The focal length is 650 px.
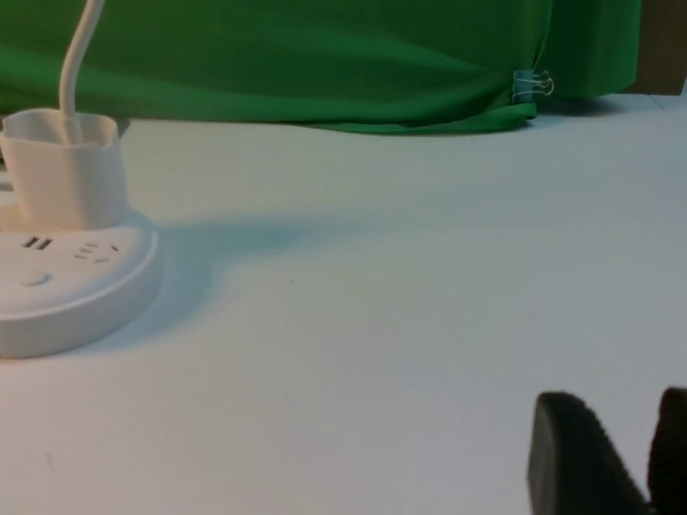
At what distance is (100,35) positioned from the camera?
58.1cm

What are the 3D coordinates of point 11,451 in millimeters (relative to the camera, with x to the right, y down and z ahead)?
(-150, 88, 301)

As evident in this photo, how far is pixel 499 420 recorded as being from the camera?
32.0cm

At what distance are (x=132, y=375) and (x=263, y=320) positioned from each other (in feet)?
0.257

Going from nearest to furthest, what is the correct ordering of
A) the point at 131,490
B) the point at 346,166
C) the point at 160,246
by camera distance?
the point at 131,490 → the point at 160,246 → the point at 346,166

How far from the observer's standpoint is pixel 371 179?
21.14 inches

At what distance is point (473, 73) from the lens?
23.96 inches

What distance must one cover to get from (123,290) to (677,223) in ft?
1.304

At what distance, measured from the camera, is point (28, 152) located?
376 millimetres

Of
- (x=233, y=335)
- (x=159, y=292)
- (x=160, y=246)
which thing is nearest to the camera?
(x=233, y=335)

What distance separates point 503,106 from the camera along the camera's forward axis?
2.034 feet

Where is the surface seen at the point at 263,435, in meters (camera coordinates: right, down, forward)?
(-0.038, 0.085, 0.309)

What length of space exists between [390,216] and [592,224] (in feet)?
0.499

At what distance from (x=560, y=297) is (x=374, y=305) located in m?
0.119

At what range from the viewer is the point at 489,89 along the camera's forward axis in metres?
0.613

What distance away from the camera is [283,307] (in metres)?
0.392

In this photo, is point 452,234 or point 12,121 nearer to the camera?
point 12,121

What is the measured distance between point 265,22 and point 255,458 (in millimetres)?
413

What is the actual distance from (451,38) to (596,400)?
0.380 metres

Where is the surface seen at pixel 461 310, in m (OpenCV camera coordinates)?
(0.072, 0.032, 0.394)

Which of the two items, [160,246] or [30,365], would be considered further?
[160,246]

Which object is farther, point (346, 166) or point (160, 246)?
point (346, 166)

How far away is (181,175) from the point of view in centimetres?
53.3
